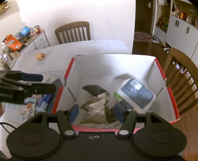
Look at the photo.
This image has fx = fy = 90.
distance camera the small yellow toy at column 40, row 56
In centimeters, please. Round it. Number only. 49
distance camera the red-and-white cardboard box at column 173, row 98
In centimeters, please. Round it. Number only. 16
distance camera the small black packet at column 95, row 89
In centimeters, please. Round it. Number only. 27
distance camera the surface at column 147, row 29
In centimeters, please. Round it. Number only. 227
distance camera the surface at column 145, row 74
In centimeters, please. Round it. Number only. 32
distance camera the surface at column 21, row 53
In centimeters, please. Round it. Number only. 69
